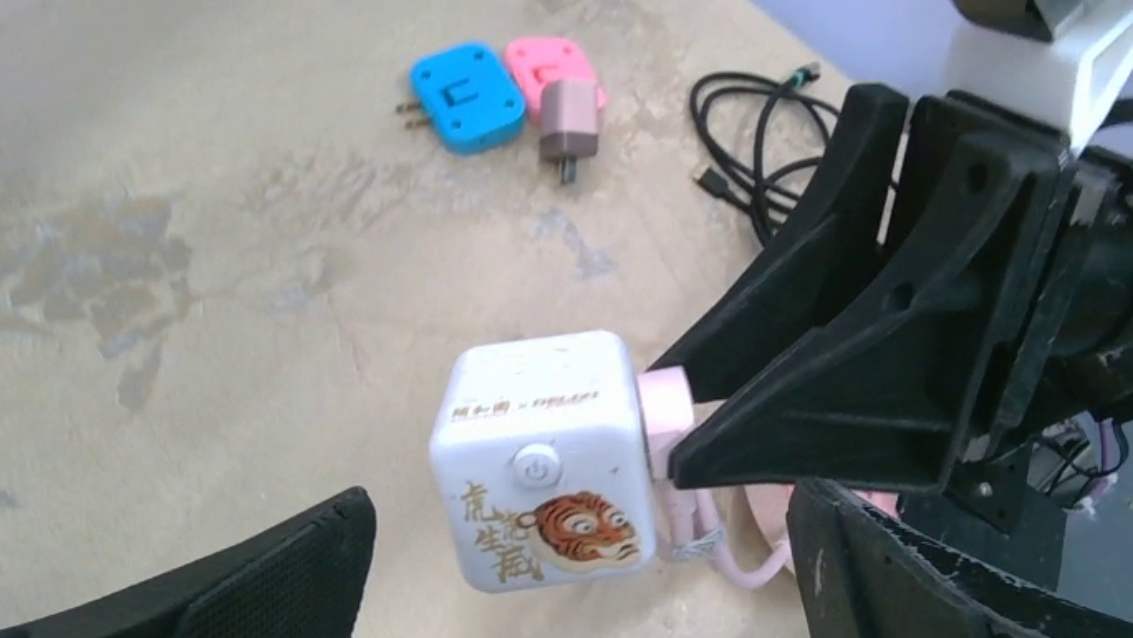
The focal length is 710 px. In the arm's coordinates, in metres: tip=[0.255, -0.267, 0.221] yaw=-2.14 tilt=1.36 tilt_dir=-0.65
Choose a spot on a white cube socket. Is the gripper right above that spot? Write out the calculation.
White cube socket: pixel (539, 454)
Spot straight below the gripper: (533, 555)
Offset right in the image ≈ -0.005 m
Offset up in the image ≈ 0.019 m
Image right, in the arm's axes = (cos(yaw), sin(yaw)) = (cos(-2.14), sin(-2.14)) = (-0.539, -0.842)
Image up, in the arm's axes = (-sin(yaw), cos(yaw)) = (0.842, -0.539)
Move = offset right × image right + offset up × image up = -0.005 × (-0.539, -0.842) + 0.019 × (0.842, -0.539) = (0.019, -0.006) m
Goal = tip + move = (0.255, -0.267) + (0.019, -0.006) = (0.274, -0.273) m
Length of the move = √(0.019² + (-0.006)²) = 0.01992 m
Lined up (within 0.02 m)? 0.01992 < 0.02, so yes
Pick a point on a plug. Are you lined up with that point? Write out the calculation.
Plug: pixel (573, 93)
Spot straight below the gripper: (533, 555)
Offset right in the image ≈ 0.029 m
Offset up in the image ≈ 0.303 m
Image right, in the arm's axes = (cos(yaw), sin(yaw)) = (cos(-2.14), sin(-2.14)) = (-0.539, -0.842)
Image up, in the arm's axes = (-sin(yaw), cos(yaw)) = (0.842, -0.539)
Move = offset right × image right + offset up × image up = 0.029 × (-0.539, -0.842) + 0.303 × (0.842, -0.539) = (0.239, -0.188) m
Goal = tip + move = (0.255, -0.267) + (0.239, -0.188) = (0.494, -0.455) m
Length of the move = √(0.239² + (-0.188)²) = 0.304 m
Lined up (within 0.02 m)? 0.304 ≥ 0.02, so no
